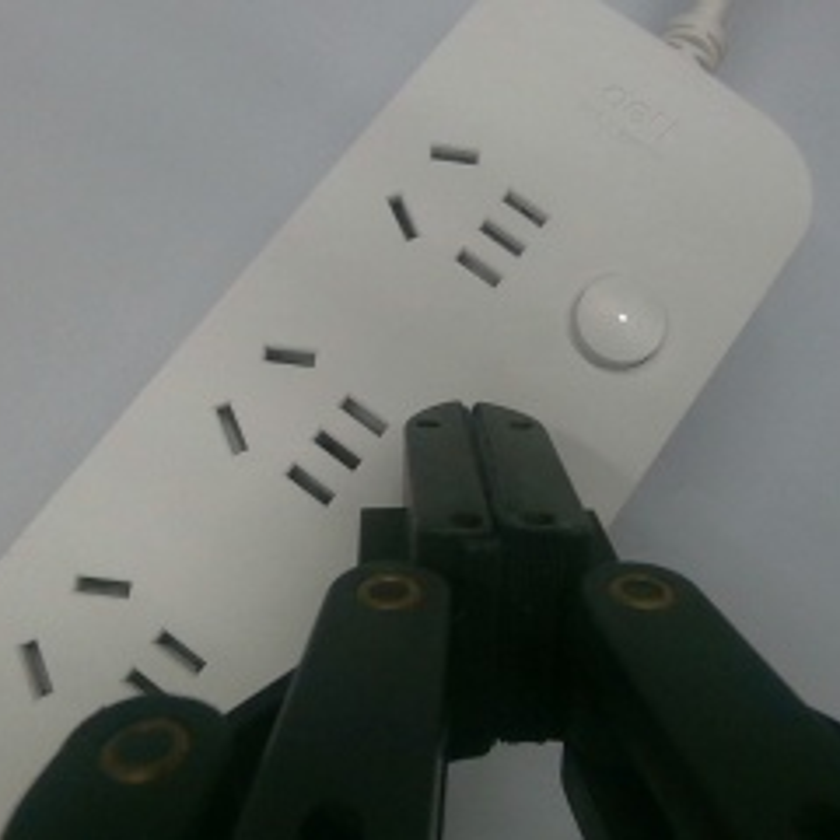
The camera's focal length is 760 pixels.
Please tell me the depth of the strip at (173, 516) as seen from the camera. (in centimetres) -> 10.8 centimetres
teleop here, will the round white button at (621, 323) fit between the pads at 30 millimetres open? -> yes
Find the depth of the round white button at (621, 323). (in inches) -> 4.6 inches
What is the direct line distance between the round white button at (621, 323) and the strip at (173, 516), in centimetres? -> 7.2 centimetres
